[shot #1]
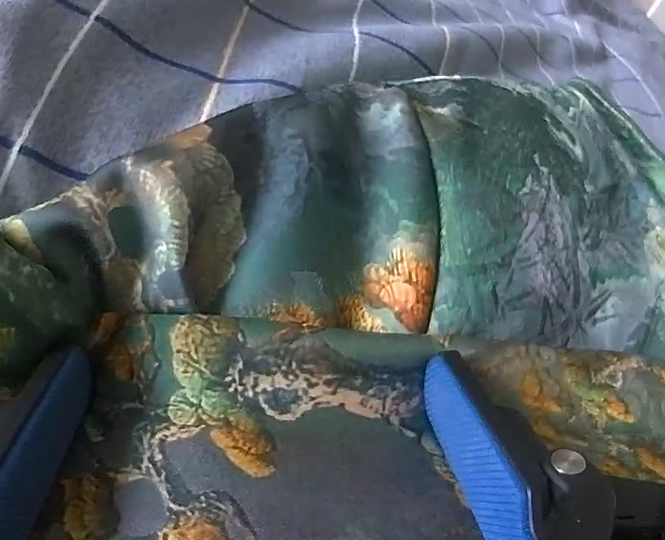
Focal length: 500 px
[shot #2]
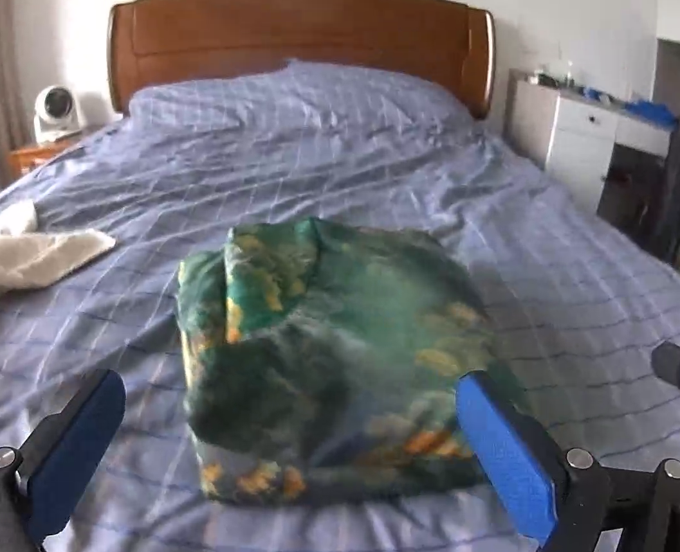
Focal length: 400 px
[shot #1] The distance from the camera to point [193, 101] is 0.145 m.
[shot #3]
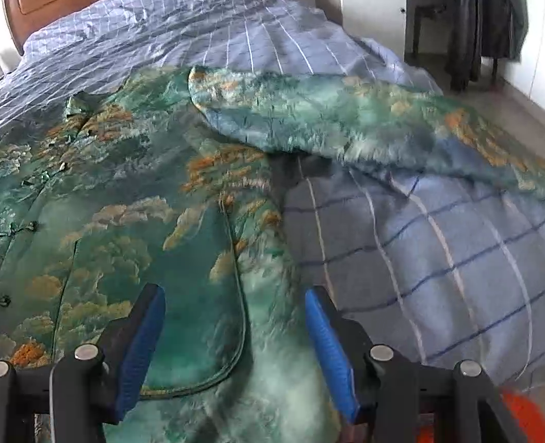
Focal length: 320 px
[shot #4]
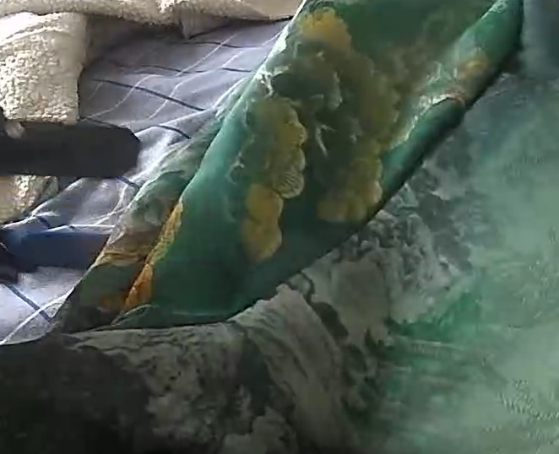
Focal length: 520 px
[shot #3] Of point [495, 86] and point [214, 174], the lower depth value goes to point [214, 174].
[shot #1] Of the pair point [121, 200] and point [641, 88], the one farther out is point [641, 88].
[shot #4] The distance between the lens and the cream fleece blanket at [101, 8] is 0.513 m.
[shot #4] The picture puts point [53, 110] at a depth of 0.408 m.
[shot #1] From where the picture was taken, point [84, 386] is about 0.091 m away.
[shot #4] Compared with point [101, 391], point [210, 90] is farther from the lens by 0.270 m.
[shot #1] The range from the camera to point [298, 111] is 0.134 m.
